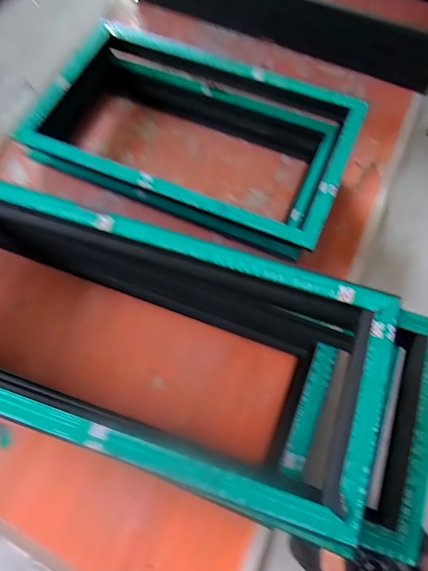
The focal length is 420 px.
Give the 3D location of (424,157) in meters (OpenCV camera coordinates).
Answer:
(0.773, -0.470, 1.545)

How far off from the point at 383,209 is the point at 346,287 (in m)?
0.739

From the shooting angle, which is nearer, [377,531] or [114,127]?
[377,531]

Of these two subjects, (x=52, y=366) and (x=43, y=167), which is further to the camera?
(x=43, y=167)

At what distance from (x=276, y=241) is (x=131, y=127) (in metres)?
0.744

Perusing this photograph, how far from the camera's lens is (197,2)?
1776mm

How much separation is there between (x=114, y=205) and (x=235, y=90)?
23.11 inches

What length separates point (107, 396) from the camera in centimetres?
112.2

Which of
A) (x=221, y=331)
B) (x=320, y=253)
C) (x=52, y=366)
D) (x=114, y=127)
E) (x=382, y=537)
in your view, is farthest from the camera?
(x=114, y=127)

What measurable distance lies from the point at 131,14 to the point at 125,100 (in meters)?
0.512

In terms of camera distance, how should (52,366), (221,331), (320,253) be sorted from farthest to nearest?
(320,253), (221,331), (52,366)

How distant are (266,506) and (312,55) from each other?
5.487 feet

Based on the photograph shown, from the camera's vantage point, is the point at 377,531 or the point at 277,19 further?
the point at 277,19

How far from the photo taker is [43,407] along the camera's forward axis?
31.67 inches

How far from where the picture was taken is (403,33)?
1.506 m

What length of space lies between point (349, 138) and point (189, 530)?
47.20 inches

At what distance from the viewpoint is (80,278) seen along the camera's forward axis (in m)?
1.312

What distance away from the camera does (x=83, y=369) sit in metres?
1.146

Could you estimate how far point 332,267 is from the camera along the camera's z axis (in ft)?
4.790

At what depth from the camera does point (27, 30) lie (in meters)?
1.809

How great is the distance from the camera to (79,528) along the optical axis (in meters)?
1.068

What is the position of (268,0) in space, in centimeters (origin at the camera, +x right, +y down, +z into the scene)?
(20.8, -108.4, 160.1)

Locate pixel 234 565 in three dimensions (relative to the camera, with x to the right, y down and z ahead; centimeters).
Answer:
(5.0, 68.8, 103.2)
